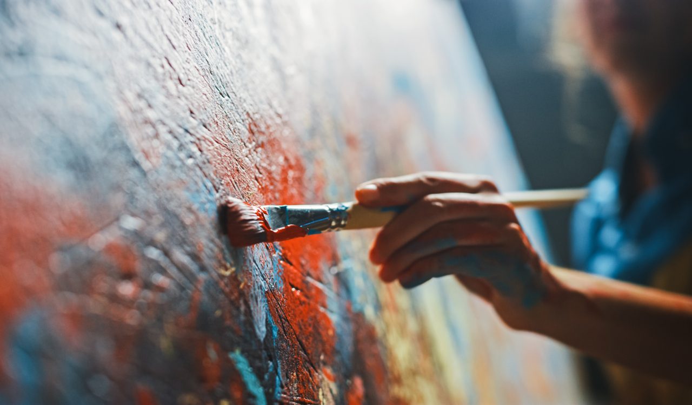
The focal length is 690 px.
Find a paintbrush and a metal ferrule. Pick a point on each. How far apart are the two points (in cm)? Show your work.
Paintbrush: pixel (343, 216), depth ≈ 41.2 cm
Metal ferrule: pixel (308, 216), depth ≈ 39.2 cm
Difference across the image ≈ 1.9 cm
Depth difference = 41.2 - 39.2 = 2.0 cm
Distance = sqrt(difference across the image^2 + depth difference^2) = sqrt(1.9^2 + 2.0^2) = 2.8 cm
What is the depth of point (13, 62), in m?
0.272
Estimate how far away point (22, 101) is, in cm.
27.2
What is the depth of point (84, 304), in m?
0.273
